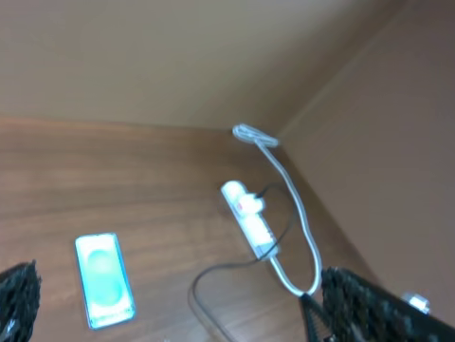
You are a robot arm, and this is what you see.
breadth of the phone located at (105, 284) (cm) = 7
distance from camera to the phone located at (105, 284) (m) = 0.49
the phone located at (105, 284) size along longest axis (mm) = 143
